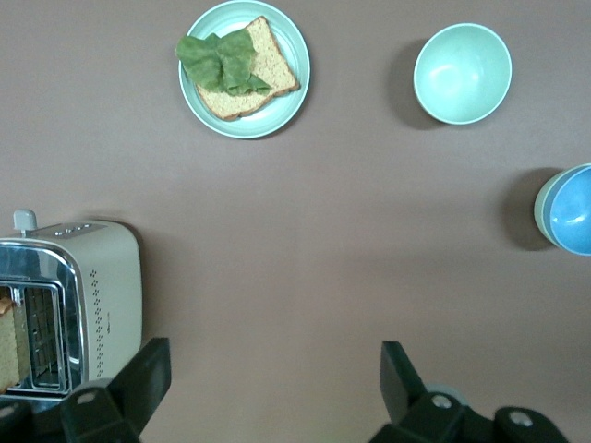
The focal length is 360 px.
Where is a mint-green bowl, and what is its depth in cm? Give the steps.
Position in the image: (463, 68)
Edge pixels: (463, 23), (463, 124)
Span in the image = 124 - 23 = 101 px
Physical span ≈ 13.6 cm
Distance = focal length * physical span / span in the image = 360 * 13.6 / 101 = 48.5 cm
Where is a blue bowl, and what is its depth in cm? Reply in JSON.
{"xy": [563, 202], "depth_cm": 55.1}
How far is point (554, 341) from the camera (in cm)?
60.7
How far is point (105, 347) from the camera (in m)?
0.504
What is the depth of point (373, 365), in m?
0.627
